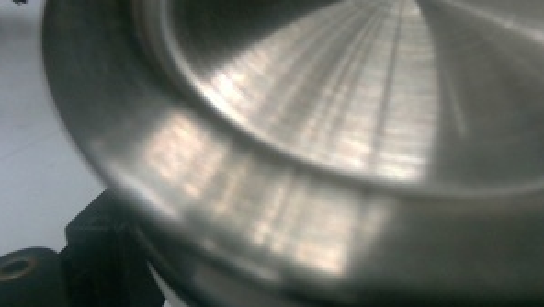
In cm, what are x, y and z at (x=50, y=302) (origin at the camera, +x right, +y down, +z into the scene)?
(-3.1, 2.1, 6.1)

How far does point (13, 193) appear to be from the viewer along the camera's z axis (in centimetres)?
23.4

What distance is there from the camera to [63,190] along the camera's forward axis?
0.752ft

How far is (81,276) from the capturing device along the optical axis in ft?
0.238

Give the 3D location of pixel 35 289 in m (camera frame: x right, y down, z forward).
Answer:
(-0.034, 0.020, 0.063)

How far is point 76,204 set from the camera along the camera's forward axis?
222 mm

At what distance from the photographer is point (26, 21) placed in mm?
338

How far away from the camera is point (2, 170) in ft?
0.807

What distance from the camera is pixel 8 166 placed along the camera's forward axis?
0.811 feet

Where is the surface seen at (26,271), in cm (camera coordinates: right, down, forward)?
(-3.8, 1.8, 6.6)

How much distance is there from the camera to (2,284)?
6.4 centimetres

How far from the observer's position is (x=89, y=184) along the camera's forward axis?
22.8 cm
